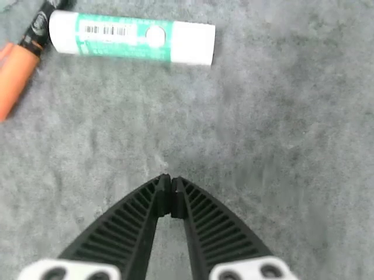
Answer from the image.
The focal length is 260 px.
> How far does the white cylindrical glue stick at (131, 38) extend at its longest? In inches, please. A rough figure will do. Answer in JSON.
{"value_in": 3}
> Give the depth of the white cylindrical glue stick at (131, 38) relative to the camera. In inches, please. A rough figure will do. Answer in JSON.
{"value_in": 5}
